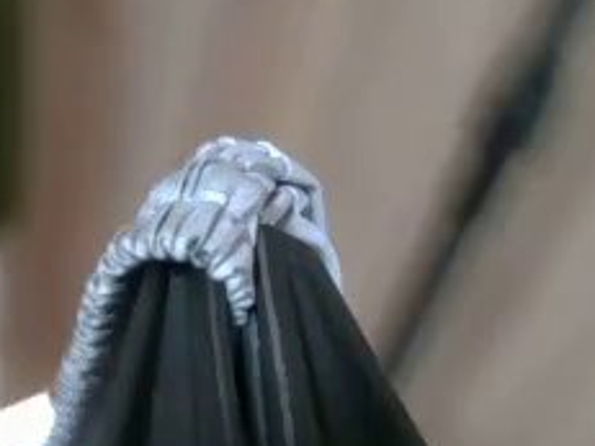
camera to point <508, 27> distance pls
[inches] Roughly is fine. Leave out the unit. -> 25
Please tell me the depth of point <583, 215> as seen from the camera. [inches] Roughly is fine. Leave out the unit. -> 29
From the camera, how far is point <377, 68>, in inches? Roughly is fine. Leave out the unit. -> 27
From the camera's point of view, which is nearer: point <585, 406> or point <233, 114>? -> point <233, 114>
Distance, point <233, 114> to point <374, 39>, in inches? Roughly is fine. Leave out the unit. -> 5
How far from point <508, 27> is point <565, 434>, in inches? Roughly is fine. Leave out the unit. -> 17
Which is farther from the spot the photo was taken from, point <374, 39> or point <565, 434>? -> point <565, 434>
